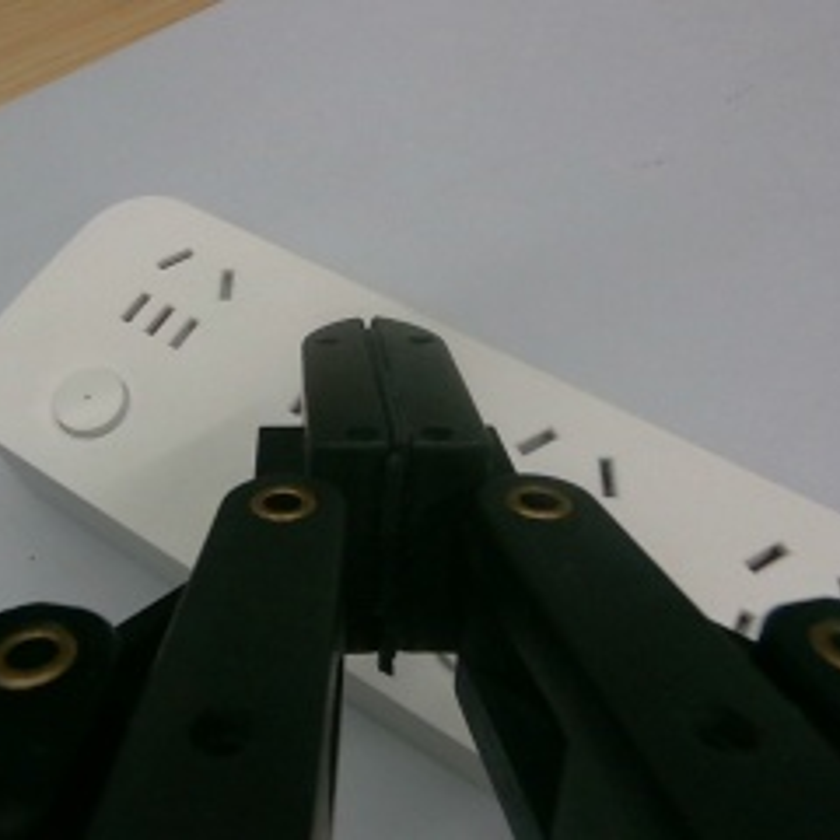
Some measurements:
Would a finger opening of 3 cm be too small for the round button seen at column 89, row 400? Return a boolean. false
In which direction, left or right, would the white plastic power strip seen at column 131, row 372 need to slide to be horizontally centred in this wrist-camera image? right
Hey, the place where the white plastic power strip seen at column 131, row 372 is: how would the round button seen at column 89, row 400 have to move to get there, in the camera's left/right, up/down and forward/back? right: 0.7 cm, up: 0.6 cm and forward: 0.4 cm
